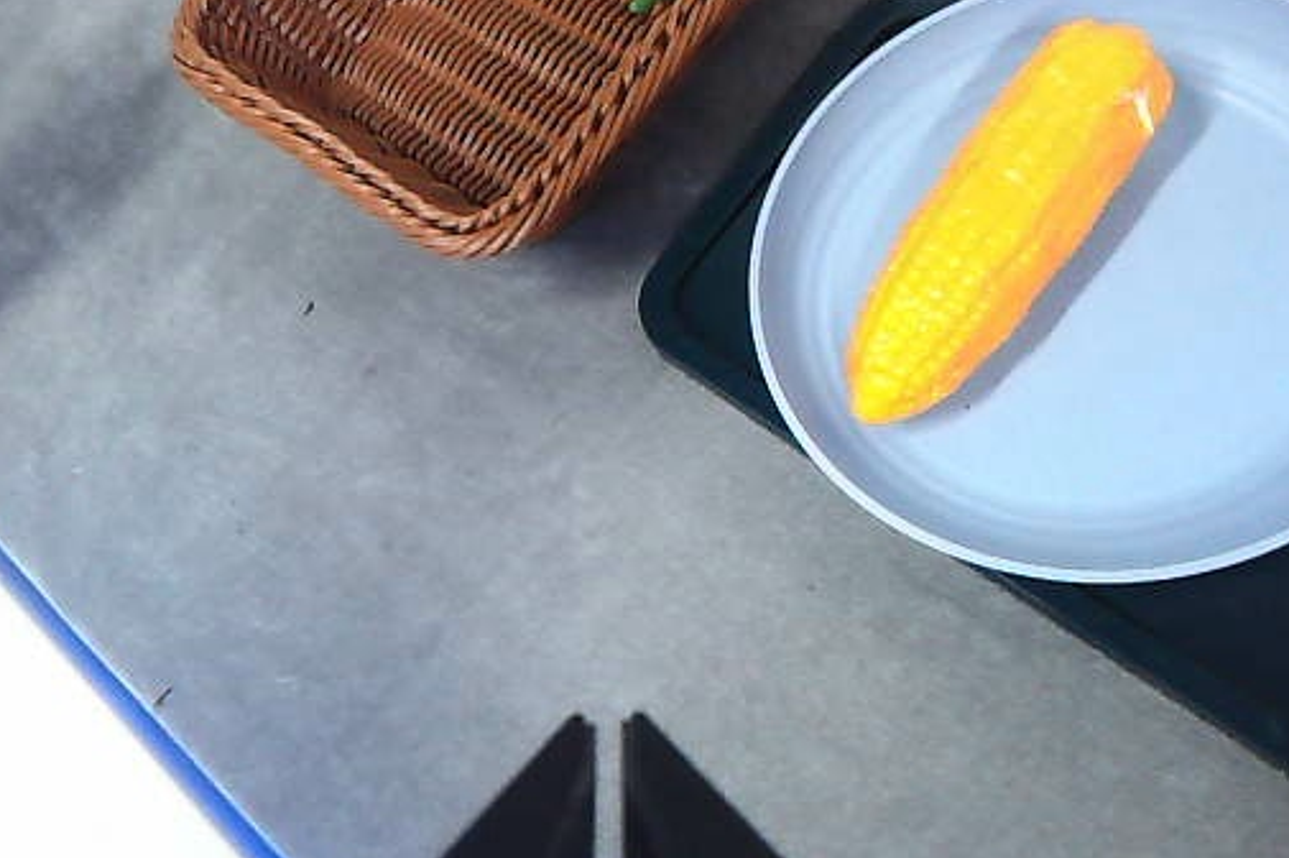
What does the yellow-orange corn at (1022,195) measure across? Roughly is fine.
~4 centimeters
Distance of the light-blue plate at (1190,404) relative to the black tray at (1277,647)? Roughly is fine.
~7 centimeters
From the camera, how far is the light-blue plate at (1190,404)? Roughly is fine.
~34 centimeters
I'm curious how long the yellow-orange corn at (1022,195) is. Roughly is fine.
~13 centimeters
